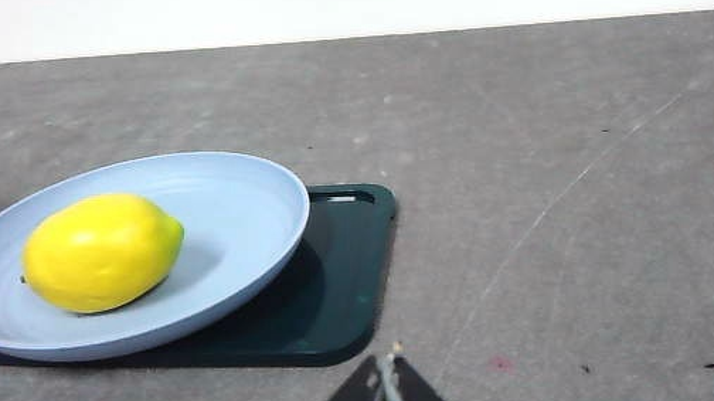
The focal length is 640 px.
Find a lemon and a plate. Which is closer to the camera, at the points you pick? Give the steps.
Lemon: at (97, 254), depth ~ 31.0 cm
Plate: at (241, 207), depth ~ 40.2 cm
Comparison: 31.0 < 40.2
Answer: lemon
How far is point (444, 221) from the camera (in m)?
0.395
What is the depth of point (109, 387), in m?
0.304
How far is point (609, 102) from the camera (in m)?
0.515
